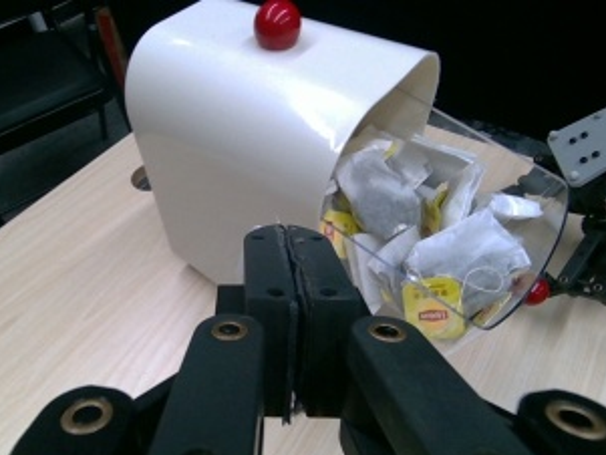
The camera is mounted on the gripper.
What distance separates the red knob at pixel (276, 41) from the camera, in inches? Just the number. 9.2
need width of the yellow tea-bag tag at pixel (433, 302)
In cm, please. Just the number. 2.7
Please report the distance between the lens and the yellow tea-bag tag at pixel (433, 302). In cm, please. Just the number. 22.5
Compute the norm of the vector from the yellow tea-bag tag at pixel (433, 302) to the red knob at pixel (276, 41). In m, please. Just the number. 0.161
